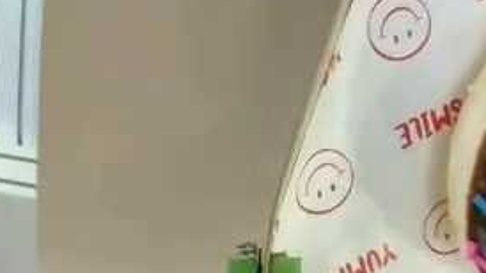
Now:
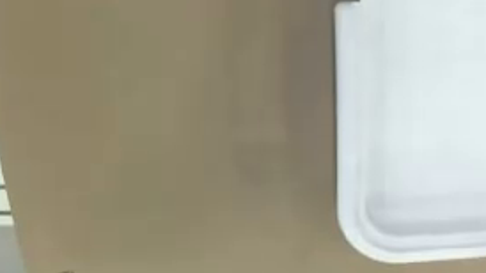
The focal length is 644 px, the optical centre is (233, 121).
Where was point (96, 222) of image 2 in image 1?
[114, 212]
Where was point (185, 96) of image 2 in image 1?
[222, 118]
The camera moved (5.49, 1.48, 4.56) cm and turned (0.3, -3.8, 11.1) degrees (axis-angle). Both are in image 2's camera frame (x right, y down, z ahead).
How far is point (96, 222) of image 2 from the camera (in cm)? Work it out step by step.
Match in image 1: (114, 212)
Lens distortion: small
With the camera's turn undone = (114, 212) rotated by (-0.3, 3.8, -11.1) degrees = (177, 232)
Shift in x = 177 - 96 = 81 px
Pixels from centre = 177 - 233 = -56 px
Depth = (focal length · move right - pixels from centre · move ahead) / shift = (644 · 5.49 - (-56) · 4.56) / 81 = (3535.56 - (-255.36)) / 81 = 3790.92 / 81 = 46.8 cm
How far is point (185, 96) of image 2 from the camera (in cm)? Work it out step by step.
Match in image 1: (222, 118)
Lens distortion: small
With the camera's turn undone = (222, 118) rotated by (-0.3, 3.8, -11.1) degrees = (264, 119)
Shift in x = 264 - 185 = 79 px
Pixels from centre = 264 - 233 = 31 px
Depth = (focal length · move right - pixels from centre · move ahead) / shift = (644 · 5.49 - 31 · 4.56) / 79 = (3535.56 - 141.36) / 79 = 3394.2 / 79 = 43.0 cm
